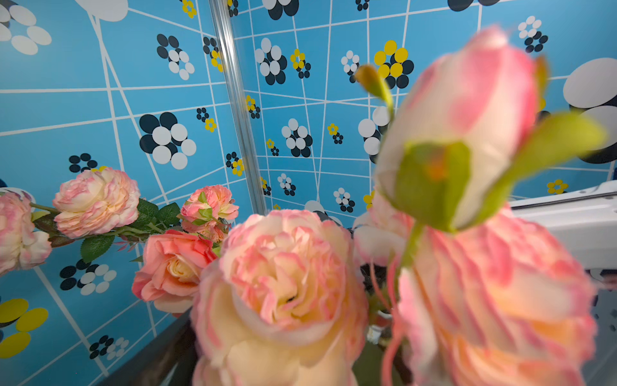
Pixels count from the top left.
How far does the pink flower at column 97, row 200 sit from the gripper fingertips? In cm, please. Leave out the unit. 28.6
Quick check: fingertips to the pink rose at column 178, row 253, along the approach axis, how far? In cm, please. Leave out the unit. 8.1
how far sideways is the pink rose at column 178, row 253 from the tool tip
In cm, please. 12.4 to the left
